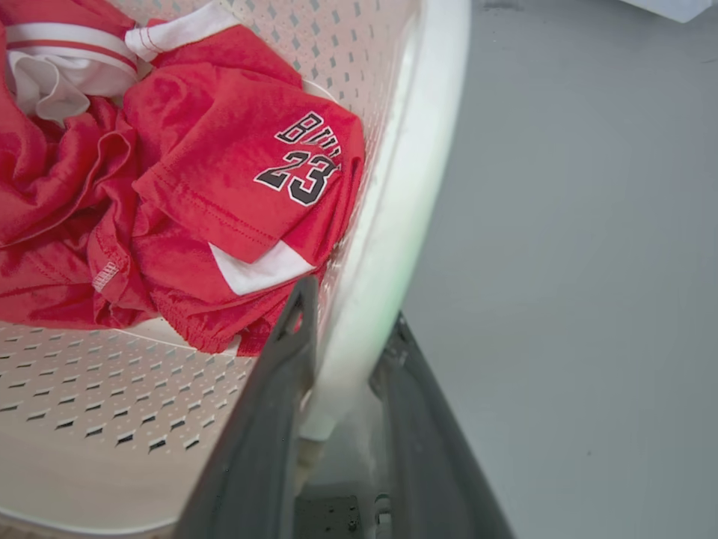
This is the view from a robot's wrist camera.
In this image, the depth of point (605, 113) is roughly 40 centimeters.
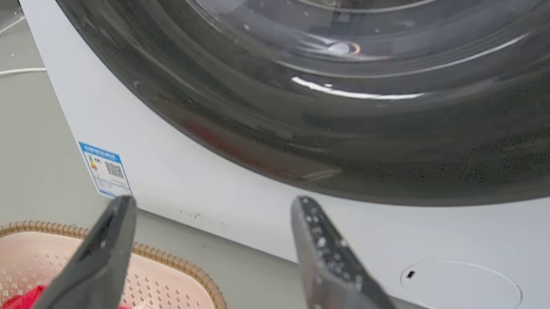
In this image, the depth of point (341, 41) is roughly 30 centimeters.
